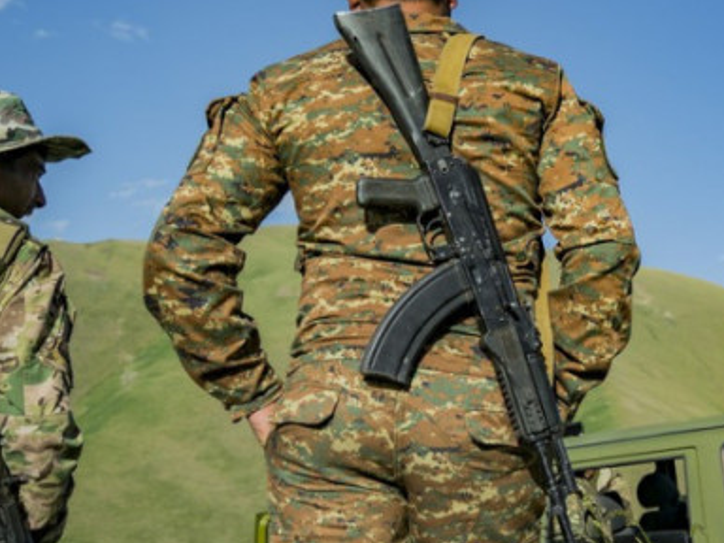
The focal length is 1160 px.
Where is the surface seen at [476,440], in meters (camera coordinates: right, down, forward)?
(0.25, 0.36, 2.49)

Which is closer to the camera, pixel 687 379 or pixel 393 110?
pixel 393 110

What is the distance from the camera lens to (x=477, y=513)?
249 cm

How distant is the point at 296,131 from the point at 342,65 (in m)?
0.19

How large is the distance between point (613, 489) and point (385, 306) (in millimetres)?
3586

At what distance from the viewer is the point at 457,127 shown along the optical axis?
270 centimetres

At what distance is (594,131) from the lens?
2796 millimetres

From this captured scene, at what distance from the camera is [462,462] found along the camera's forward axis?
248 cm

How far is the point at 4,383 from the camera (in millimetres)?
3257

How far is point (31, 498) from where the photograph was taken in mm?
3245

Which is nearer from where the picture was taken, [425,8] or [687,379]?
[425,8]

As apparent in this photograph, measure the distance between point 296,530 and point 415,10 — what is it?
126 cm

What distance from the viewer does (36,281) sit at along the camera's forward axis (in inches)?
133

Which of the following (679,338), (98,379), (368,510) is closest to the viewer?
(368,510)

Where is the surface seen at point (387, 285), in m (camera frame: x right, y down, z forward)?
(0.06, 0.03, 2.61)

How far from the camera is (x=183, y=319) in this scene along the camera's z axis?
277 cm

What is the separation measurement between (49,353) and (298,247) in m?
0.84

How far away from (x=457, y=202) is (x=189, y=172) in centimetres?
65

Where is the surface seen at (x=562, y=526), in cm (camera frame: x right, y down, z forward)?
(46, 58, 260)

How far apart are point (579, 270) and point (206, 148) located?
3.05 ft

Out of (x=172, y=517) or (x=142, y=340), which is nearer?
(x=172, y=517)

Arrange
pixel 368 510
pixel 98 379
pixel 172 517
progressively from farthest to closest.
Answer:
pixel 98 379 > pixel 172 517 > pixel 368 510

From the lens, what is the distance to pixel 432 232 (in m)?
2.63
